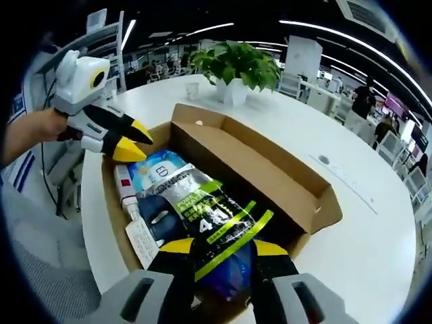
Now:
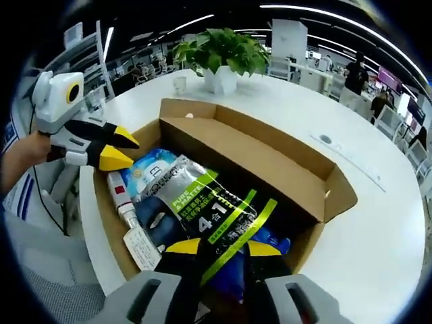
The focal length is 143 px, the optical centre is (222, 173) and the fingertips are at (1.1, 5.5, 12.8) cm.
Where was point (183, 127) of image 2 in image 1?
[193, 133]
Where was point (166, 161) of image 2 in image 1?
[172, 163]
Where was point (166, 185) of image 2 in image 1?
[172, 187]
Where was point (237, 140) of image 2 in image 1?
[240, 152]
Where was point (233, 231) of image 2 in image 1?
[231, 234]
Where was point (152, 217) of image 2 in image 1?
[154, 213]
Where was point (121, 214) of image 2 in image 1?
[125, 206]
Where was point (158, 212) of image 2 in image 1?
[162, 210]
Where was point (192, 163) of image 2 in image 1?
[198, 172]
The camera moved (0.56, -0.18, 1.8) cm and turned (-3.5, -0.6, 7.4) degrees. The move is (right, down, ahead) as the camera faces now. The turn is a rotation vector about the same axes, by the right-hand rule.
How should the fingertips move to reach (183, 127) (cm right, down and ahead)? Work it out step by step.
Same point in image 1: (193, 133)
Lens distortion: small
Corrected for the turn = (193, 133) rotated by (3.5, 0.6, -7.4) degrees = (188, 128)
Shift in x = 188 − 183 = 5 px, too small to triangulate
Depth ≈ 21.2 cm
Right of the camera ≈ -6.0 cm
Down from the camera ≈ -7.3 cm
Offset = (right, down, depth) − fingertips = (-6.0, -7.3, 21.2) − (1.1, 5.5, 12.8) = (-7.1, -12.8, 8.4) cm
Would the fingertips close on that exact spot? no
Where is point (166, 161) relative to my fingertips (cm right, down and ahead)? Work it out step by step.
Same point in image 1: (172, 163)
Lens distortion: small
Corrected for the turn = (172, 163) rotated by (3.5, 0.6, -7.4) degrees = (172, 161)
Shift in x = 172 − 166 = 6 px, too small to triangulate
Depth ≈ 23.6 cm
Right of the camera ≈ -9.7 cm
Down from the camera ≈ -2.1 cm
Offset = (right, down, depth) − fingertips = (-9.7, -2.1, 23.6) − (1.1, 5.5, 12.8) = (-10.8, -7.6, 10.8) cm
Would the fingertips close on that exact spot? no
